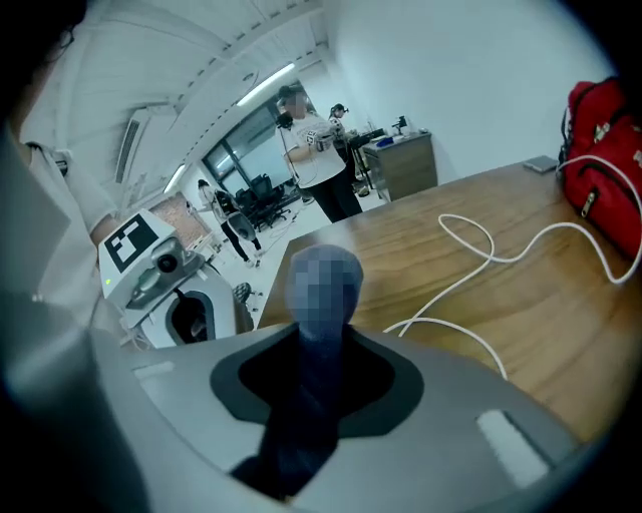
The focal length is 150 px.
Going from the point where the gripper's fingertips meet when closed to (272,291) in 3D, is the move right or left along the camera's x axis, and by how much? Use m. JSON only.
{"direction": "left", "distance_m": 0.110}

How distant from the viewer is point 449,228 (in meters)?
0.227

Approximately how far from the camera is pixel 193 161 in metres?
3.458

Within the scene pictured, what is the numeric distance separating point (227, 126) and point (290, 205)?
285.4 cm

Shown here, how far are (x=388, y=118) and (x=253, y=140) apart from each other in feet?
11.508

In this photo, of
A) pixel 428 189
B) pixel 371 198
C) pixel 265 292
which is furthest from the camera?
pixel 371 198

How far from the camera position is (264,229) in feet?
11.745

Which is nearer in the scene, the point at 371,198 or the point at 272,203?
the point at 371,198

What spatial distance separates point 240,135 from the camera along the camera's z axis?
3.213 meters

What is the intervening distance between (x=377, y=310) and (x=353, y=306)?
0.397ft

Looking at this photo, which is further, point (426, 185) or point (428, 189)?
point (426, 185)

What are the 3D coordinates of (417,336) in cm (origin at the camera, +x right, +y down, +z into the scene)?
(11.2, 9.8, 14.6)

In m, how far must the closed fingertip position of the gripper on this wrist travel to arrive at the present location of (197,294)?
0.106

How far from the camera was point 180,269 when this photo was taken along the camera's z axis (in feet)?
0.374

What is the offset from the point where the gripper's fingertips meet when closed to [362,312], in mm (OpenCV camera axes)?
(66, 34, 100)

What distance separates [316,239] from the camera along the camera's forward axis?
0.422m

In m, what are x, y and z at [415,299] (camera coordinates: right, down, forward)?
(0.127, 0.063, 0.180)

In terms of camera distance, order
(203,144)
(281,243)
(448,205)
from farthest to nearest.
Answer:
(203,144) > (281,243) > (448,205)

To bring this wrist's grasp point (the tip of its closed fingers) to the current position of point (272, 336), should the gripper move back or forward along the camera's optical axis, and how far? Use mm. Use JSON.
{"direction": "back", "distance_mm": 30}

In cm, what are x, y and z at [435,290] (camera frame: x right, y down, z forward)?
(15.4, 5.1, 17.3)

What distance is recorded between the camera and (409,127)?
1090 millimetres

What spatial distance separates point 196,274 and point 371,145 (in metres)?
1.758

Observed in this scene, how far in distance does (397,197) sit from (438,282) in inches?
52.25

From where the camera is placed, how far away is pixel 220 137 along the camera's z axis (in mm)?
3142

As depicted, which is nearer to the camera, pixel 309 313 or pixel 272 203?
pixel 309 313

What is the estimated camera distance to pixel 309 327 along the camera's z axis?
8.7 cm

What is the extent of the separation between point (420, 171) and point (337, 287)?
1469 millimetres
